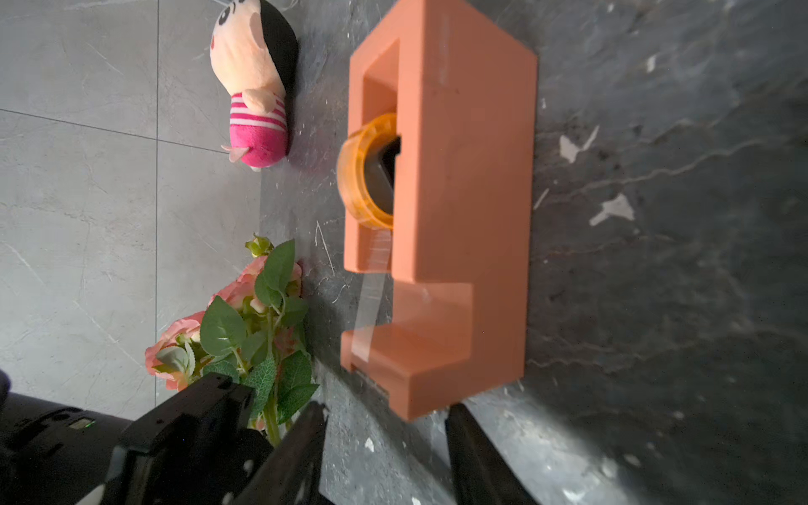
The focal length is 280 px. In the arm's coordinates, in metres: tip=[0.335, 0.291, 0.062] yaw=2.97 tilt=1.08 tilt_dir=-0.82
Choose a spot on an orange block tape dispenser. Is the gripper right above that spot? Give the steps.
Orange block tape dispenser: pixel (471, 175)
Spot straight below the gripper: (485, 386)
Gap right in the picture: about 0.027 m (as if seen from straight overhead; perspective puts the point's pixel left of the landing spot)
Gap up in the picture: about 0.072 m
Picture right, in the arm's axes = (cos(yaw), sin(yaw)) = (cos(2.97), sin(2.97)) = (-0.985, 0.171)
Picture up, in the arm's axes = (-sin(yaw), cos(yaw)) = (-0.171, -0.985)
Move = gap right * picture right + gap up * picture up = 0.027 * (-0.985, 0.171) + 0.072 * (-0.171, -0.985) = (-0.039, -0.066) m
New position = tip + move = (0.335, 0.291) + (-0.039, -0.066) = (0.296, 0.225) m
Length of the move = sqrt((-0.039)^2 + (-0.066)^2) = 0.077 m
Lined up (within 0.02 m)? 0.077 >= 0.02, so no
